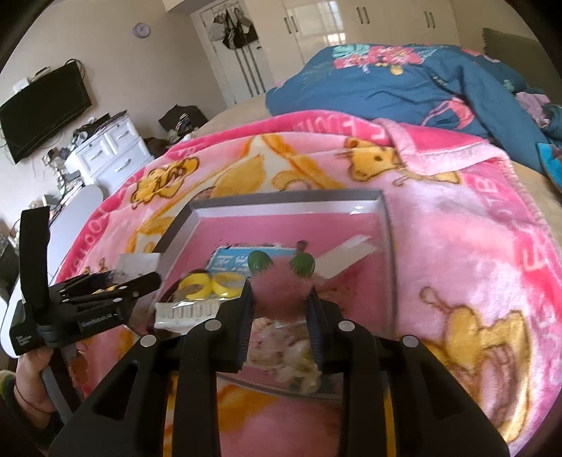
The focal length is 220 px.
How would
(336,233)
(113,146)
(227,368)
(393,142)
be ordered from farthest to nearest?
1. (113,146)
2. (393,142)
3. (336,233)
4. (227,368)

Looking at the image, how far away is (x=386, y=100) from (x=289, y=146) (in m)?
0.239

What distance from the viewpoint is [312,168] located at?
0.370 m

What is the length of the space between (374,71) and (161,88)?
2373 mm

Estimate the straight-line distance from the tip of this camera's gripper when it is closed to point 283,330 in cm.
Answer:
6.3

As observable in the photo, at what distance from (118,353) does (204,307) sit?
0.178 meters

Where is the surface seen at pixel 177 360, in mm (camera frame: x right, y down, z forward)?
(-37, 47, 61)

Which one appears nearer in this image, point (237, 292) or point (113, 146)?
point (237, 292)

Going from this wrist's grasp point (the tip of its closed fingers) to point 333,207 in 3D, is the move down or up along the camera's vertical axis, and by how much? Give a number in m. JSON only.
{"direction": "up", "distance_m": 0.068}

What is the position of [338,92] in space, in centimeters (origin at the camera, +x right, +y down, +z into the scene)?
(12.9, -30.4, 39.0)

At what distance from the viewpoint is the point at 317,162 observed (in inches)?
14.59

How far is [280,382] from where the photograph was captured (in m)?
0.154

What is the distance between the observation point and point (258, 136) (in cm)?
47.9

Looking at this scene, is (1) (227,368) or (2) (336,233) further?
(2) (336,233)

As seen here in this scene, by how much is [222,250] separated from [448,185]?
353 mm

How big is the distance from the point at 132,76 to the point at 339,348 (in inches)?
97.33

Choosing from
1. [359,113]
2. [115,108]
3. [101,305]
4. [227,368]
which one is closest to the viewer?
[227,368]

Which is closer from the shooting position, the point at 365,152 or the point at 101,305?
the point at 101,305

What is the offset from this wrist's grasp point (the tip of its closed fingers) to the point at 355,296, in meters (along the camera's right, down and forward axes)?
(0.072, 0.026, 0.062)

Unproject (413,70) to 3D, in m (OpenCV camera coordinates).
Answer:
(0.284, -0.341, 0.292)

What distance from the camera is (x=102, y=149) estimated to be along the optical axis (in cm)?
98.6

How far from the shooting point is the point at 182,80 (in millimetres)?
1979

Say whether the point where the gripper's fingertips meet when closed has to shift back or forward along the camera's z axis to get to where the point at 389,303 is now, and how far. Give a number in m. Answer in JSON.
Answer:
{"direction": "forward", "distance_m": 0.032}

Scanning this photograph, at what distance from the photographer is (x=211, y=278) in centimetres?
21.6

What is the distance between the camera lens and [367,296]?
18.8 cm

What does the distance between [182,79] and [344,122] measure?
8.740 feet

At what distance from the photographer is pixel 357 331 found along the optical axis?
0.072 metres
